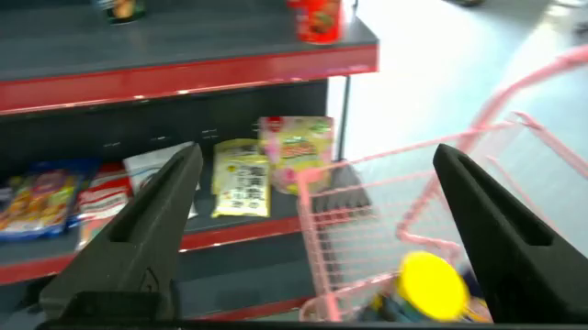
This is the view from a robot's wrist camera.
Work out how far point (x=380, y=102) is from the yellow-lidded can at (x=434, y=286). -> Around 159.9 cm
Estimate the distance between the camera and point (x=433, y=75). -> Around 190.3 cm
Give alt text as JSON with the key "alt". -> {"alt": "A gripper's view of dark shelves with red edges holding packaged goods, beside a pink wire basket."}
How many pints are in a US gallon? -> There are 8 US pints in a US gallon.
Quick sanity check: the yellow-lidded can at (x=434, y=286) more than 20 cm out from the camera? -> Yes
depth of point (x=305, y=308) -> Around 90.0 cm
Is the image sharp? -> No, it looks soft and somewhat blurry, especially on the right side.
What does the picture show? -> Two dark gripper fingers frame a view of store-like shelves with colourful packets and a pink wire basket containing an item with a yellow top.
